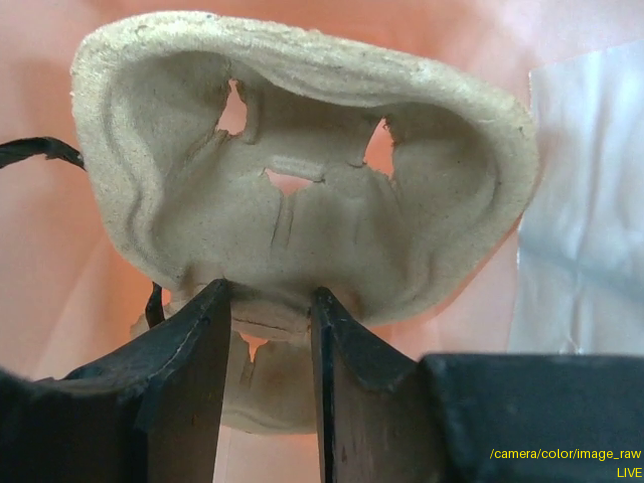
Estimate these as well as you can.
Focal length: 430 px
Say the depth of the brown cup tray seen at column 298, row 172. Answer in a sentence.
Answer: The depth of the brown cup tray seen at column 298, row 172 is 162 millimeters.
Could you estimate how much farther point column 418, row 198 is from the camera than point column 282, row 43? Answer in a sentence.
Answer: Seen from the camera, point column 418, row 198 lies further off than point column 282, row 43 by about 50 millimeters.
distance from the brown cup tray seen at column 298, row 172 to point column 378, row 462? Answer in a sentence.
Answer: From the brown cup tray seen at column 298, row 172 to point column 378, row 462 it is 124 millimeters.
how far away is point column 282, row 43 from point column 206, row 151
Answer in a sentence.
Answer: Point column 206, row 151 and point column 282, row 43 are 68 millimeters apart.
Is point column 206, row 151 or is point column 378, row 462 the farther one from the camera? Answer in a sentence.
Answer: Between point column 206, row 151 and point column 378, row 462, the object deeper in the scene is point column 206, row 151.
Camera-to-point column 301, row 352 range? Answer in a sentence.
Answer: The z-distance from the camera to point column 301, row 352 is 156 millimeters.
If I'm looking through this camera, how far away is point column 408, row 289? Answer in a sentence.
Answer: The camera is separated from point column 408, row 289 by 148 millimeters.
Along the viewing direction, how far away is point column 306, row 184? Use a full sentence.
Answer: The distance between the camera and point column 306, row 184 comes out to 166 millimeters.
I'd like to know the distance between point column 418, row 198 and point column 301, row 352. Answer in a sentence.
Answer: The direct distance between point column 418, row 198 and point column 301, row 352 works out to 68 millimeters.
